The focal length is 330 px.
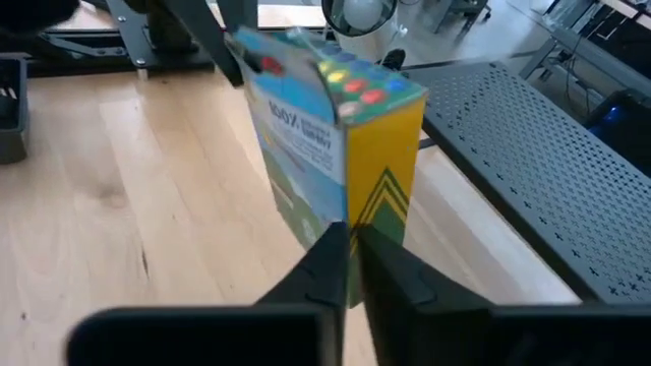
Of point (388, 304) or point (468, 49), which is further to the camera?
point (468, 49)

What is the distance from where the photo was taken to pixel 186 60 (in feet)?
1.537

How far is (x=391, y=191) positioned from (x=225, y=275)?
25.8 centimetres

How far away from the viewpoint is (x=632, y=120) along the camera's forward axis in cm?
215.4

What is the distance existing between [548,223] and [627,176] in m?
0.168

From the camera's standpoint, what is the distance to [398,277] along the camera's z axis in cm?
6.9

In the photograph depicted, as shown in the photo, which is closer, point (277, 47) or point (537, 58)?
point (277, 47)

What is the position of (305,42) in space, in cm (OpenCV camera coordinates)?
(-0.6, -4.9, 11.6)

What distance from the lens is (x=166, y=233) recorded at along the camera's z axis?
326mm

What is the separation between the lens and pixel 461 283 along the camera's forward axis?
1.282 feet

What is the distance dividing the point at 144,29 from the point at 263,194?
0.314 metres

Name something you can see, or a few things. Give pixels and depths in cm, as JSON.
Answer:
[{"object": "crayon box", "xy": [331, 132], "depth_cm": 9.0}]

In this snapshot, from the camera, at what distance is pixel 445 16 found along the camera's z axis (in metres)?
3.026

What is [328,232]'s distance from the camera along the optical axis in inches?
3.72

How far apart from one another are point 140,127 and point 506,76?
0.465 metres

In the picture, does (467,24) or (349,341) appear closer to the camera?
(349,341)

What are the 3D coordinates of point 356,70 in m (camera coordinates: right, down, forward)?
(0.010, -0.033, 0.100)

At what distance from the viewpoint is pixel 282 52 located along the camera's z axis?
101 mm
